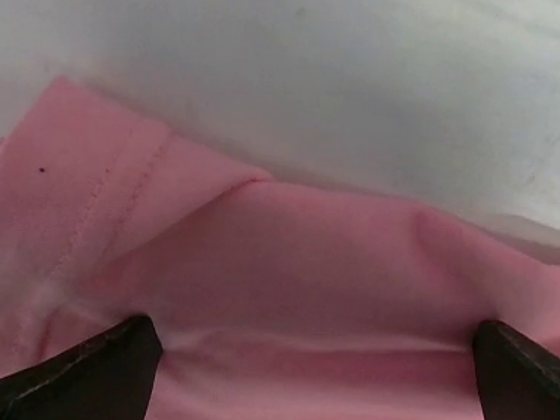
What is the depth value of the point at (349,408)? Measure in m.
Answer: Close to 0.139 metres.
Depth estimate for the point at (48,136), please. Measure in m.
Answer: The point at (48,136) sits about 0.128 metres away.
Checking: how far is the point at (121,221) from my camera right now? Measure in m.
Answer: The depth is 0.129 metres.
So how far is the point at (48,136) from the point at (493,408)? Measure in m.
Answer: 0.113 metres
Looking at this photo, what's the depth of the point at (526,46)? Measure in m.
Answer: The depth is 0.114 metres.
